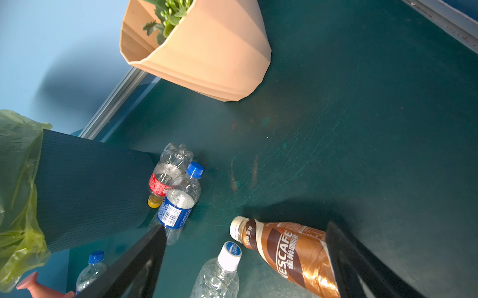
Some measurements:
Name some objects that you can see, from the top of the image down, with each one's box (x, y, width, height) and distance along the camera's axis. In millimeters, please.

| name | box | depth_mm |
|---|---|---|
| beige flower pot | [120, 0, 151, 101] | 210 |
| dark blue trash bin | [35, 130, 119, 122] | 311 |
| clear plastic bottle | [148, 143, 45, 65] | 324 |
| clear plastic bottle | [149, 162, 55, 83] | 312 |
| brown Nescafe bottle | [230, 216, 110, 82] | 178 |
| clear plastic bottle | [190, 241, 52, 57] | 236 |

